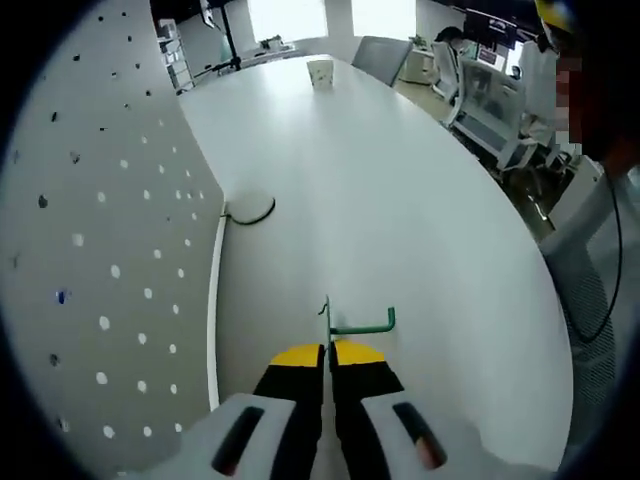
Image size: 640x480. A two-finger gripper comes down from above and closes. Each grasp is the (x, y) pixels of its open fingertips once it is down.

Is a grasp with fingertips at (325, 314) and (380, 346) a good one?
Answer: No

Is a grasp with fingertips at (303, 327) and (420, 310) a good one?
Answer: Yes

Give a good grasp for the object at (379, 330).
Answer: [[364, 354], [369, 308]]

